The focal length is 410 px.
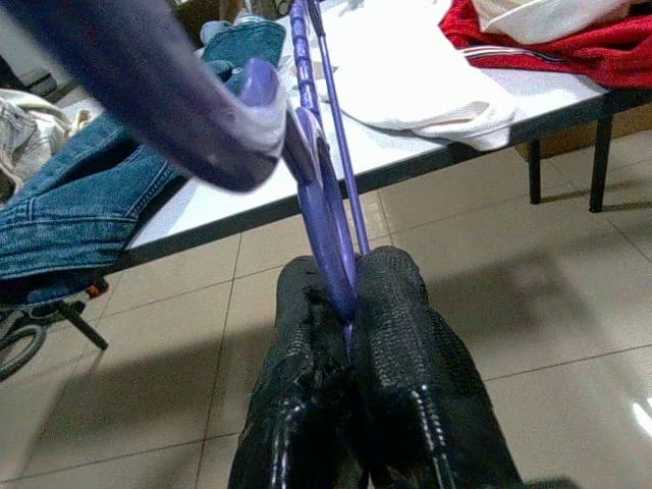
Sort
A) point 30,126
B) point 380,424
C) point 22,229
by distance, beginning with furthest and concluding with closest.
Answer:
point 30,126 → point 22,229 → point 380,424

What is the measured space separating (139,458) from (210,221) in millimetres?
906

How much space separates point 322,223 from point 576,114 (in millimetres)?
249

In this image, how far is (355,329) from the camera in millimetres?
69

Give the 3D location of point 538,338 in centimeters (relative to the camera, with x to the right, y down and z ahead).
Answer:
(43.8, 20.6, 85.6)

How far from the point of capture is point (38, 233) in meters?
0.257

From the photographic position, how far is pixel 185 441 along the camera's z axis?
942 millimetres

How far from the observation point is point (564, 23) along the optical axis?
267 millimetres

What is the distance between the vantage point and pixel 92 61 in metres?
0.036

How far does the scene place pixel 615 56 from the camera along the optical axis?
234mm

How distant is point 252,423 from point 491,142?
231 mm

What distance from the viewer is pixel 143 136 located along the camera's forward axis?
4.2cm

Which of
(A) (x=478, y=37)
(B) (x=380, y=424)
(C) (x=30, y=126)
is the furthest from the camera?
(C) (x=30, y=126)

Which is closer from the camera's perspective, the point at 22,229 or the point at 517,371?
the point at 22,229

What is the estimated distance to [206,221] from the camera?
0.292 m

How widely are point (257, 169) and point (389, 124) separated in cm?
25.0

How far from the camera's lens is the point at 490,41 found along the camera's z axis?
1.059 ft

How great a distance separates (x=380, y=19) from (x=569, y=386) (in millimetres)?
735

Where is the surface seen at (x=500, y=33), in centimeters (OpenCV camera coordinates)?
(13.1, -15.6, 31.2)

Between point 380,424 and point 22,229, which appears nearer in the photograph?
point 380,424

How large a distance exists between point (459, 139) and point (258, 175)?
0.226 meters

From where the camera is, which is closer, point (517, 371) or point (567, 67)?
point (567, 67)

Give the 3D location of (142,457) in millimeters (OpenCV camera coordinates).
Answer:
(-427, 503, 946)
